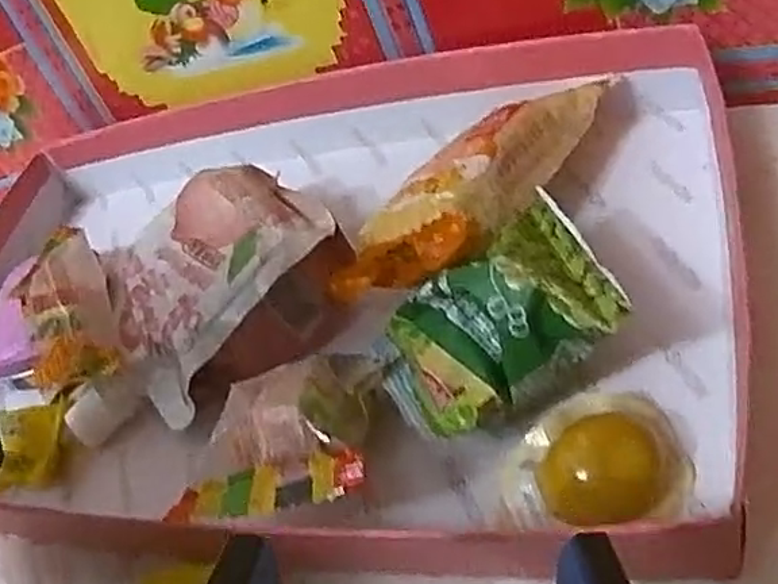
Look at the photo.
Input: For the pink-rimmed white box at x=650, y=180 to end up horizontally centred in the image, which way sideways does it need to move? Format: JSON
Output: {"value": "left"}
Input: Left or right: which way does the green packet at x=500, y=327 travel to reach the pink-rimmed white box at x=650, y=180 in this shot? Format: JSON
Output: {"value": "right"}
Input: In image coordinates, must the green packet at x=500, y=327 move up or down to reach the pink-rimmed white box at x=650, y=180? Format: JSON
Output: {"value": "up"}
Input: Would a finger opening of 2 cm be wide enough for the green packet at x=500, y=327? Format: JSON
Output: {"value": false}
